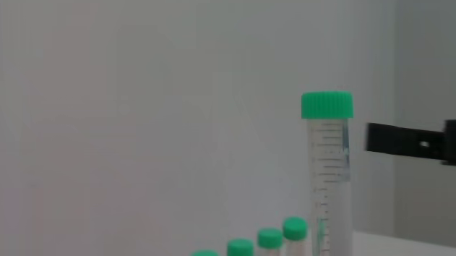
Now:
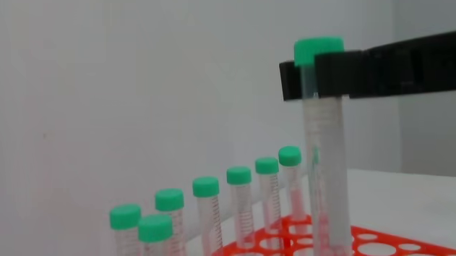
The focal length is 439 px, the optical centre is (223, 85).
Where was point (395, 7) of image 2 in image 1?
[397, 65]
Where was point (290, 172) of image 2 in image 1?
[294, 246]
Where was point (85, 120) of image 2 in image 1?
[78, 170]
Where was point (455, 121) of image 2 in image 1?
[452, 184]
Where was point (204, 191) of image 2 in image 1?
out of view
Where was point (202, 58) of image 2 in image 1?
[205, 108]
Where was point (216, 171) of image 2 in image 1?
[209, 229]
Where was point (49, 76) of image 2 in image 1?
[46, 121]
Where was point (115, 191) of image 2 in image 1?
[103, 248]
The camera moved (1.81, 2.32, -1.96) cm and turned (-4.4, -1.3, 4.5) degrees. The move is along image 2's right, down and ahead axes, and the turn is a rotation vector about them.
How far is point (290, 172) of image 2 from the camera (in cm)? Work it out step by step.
Same point in image 1: (294, 246)
Lens distortion: small
With the camera's turn undone = (294, 246) rotated by (4.4, 1.3, -4.5) degrees = (313, 203)
Parallax in y = 203 - 172 = 31 px
Pixels from centre = 203 - 85 = 118 px
Depth = (focal length * move down - pixels from centre * move ahead) / parallax = (439 * 2.32 - 118 * (-1.96)) / 31 = (1018.48 - (-231.28)) / 31 = 1249.76 / 31 = 40.3 cm
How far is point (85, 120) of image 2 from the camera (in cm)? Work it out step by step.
Same point in image 1: (78, 170)
Lens distortion: small
With the camera's turn undone = (78, 170) rotated by (4.4, 1.3, -4.5) degrees = (96, 145)
Parallax in y = 145 - 120 = 25 px
Pixels from centre = 145 - 85 = 60 px
Depth = (focal length * move down - pixels from centre * move ahead) / parallax = (439 * 2.32 - 60 * (-1.96)) / 25 = (1018.48 - (-117.6)) / 25 = 1136.08 / 25 = 45.4 cm
